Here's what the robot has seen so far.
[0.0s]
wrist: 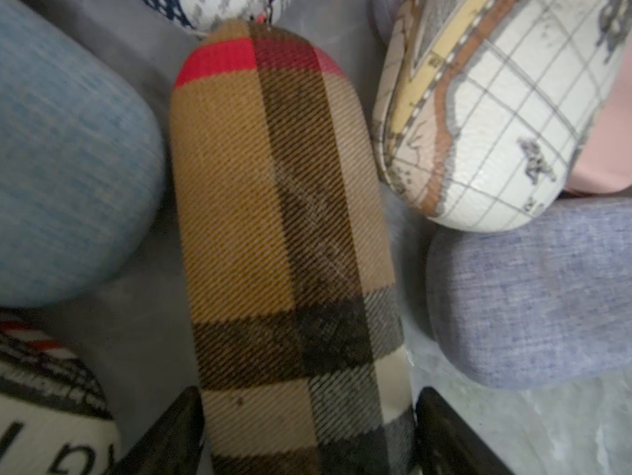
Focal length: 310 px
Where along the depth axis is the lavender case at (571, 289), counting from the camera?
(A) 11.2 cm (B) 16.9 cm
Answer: A
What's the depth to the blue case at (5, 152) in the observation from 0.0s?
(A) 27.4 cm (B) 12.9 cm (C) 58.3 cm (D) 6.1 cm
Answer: D
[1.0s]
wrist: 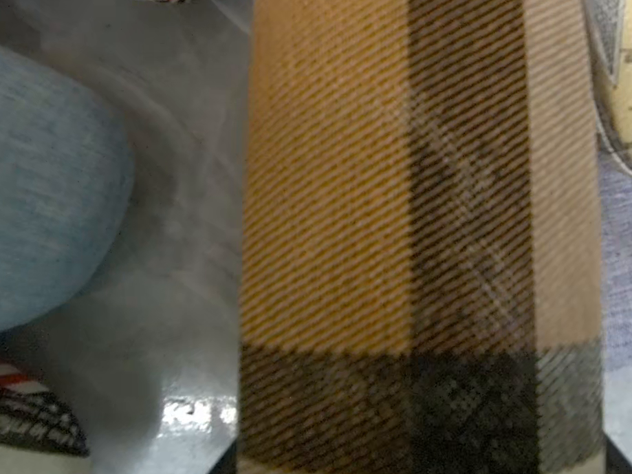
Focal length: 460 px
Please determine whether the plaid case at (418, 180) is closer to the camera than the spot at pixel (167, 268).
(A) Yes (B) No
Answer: A
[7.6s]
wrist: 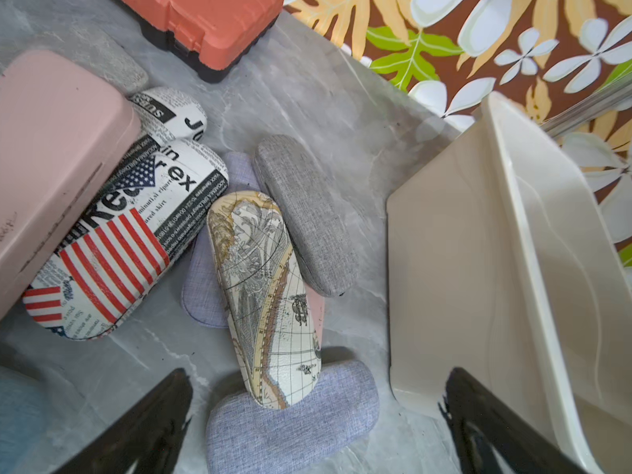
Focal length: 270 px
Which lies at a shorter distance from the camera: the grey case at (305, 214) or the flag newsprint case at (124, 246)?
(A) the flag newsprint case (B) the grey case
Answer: A
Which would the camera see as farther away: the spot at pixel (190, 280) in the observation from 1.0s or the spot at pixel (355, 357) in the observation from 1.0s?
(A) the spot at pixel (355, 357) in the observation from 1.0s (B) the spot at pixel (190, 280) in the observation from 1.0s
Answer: B
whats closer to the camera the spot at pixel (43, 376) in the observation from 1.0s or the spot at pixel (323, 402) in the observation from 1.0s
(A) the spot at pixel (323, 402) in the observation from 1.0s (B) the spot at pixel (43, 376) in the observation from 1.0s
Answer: A
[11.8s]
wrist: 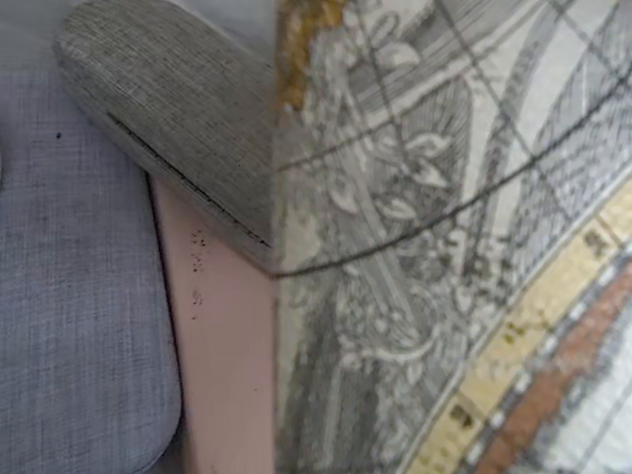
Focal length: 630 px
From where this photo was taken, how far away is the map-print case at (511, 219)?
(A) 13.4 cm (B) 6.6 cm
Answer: B
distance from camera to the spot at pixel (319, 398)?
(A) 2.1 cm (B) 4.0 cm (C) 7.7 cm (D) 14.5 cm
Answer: C
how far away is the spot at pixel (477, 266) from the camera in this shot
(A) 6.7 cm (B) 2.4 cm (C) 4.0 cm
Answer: A
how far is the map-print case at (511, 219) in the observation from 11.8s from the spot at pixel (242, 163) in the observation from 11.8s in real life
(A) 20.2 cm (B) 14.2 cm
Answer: A
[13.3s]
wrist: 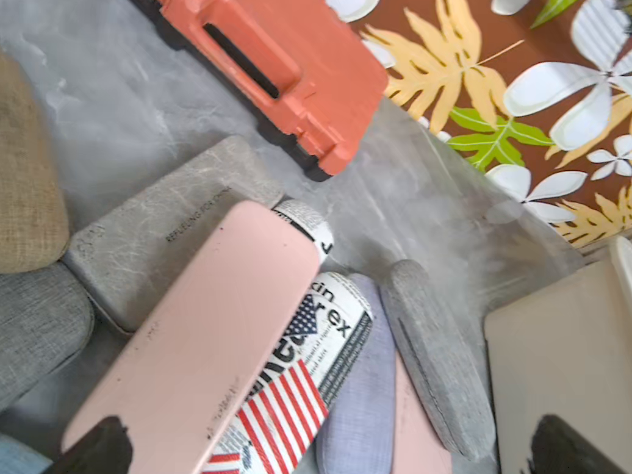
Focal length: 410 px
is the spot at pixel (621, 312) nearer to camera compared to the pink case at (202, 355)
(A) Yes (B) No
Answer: B
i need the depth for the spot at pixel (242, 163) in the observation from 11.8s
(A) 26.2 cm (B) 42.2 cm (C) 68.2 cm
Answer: A
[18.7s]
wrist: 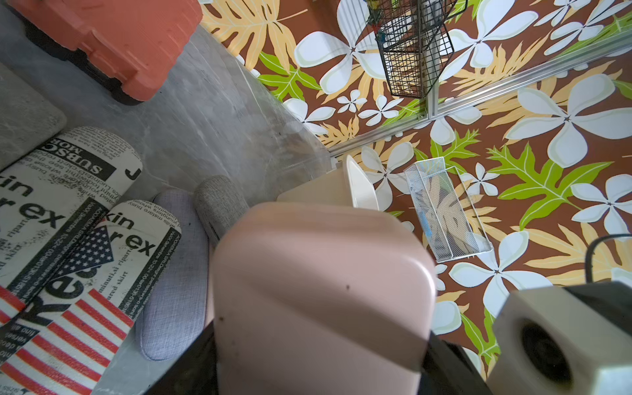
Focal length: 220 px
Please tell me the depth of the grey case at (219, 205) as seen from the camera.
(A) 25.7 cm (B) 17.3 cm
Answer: A
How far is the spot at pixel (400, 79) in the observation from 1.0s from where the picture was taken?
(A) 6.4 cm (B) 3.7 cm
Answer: A
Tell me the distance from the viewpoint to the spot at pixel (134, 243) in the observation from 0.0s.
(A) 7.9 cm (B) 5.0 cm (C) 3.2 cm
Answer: A
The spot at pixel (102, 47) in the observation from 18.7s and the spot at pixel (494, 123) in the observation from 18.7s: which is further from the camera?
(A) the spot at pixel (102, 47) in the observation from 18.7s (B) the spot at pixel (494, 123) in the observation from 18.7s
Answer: B
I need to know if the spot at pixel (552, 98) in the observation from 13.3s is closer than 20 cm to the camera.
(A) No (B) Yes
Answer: A
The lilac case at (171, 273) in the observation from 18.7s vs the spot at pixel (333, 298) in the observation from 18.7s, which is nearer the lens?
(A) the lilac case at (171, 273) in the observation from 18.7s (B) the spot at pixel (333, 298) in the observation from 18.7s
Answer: B
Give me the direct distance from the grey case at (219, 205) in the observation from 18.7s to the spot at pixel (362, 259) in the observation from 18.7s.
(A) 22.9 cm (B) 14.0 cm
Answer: A
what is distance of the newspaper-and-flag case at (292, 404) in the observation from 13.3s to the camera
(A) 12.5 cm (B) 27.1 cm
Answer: B
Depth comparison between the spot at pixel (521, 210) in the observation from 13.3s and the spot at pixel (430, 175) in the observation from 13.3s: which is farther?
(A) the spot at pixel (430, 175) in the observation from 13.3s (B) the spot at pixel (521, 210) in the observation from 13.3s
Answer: B
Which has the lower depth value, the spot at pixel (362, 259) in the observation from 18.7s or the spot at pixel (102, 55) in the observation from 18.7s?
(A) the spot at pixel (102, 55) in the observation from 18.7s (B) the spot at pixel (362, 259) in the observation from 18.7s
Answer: B
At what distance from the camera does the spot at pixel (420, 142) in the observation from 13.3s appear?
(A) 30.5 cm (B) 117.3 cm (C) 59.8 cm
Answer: C
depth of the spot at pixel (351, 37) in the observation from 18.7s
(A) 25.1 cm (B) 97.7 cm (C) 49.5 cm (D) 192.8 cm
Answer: C
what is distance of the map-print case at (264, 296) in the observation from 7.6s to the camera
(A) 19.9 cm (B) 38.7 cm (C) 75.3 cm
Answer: A
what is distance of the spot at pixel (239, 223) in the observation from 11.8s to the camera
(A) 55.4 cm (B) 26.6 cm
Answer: B
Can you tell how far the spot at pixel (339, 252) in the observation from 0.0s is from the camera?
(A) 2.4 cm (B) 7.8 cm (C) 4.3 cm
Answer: B
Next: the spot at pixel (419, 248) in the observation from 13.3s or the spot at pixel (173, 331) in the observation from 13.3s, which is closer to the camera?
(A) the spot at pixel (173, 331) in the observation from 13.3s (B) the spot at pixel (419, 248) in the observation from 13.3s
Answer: A
